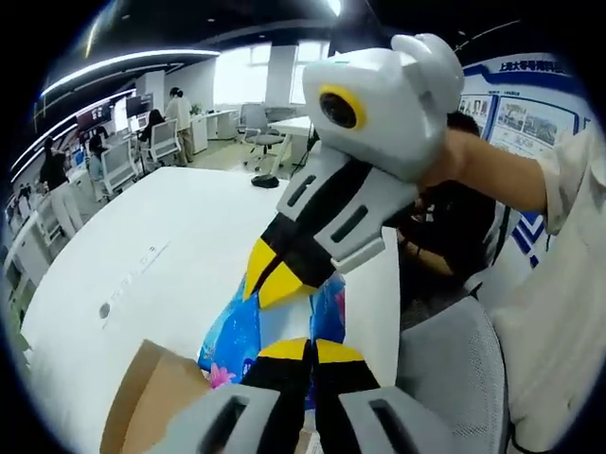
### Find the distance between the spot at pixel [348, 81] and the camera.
6.2 centimetres

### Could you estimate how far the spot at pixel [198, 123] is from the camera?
273.0 centimetres

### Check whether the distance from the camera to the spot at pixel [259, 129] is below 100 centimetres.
nope

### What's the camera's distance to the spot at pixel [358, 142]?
9.4 centimetres

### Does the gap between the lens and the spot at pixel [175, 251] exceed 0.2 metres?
yep

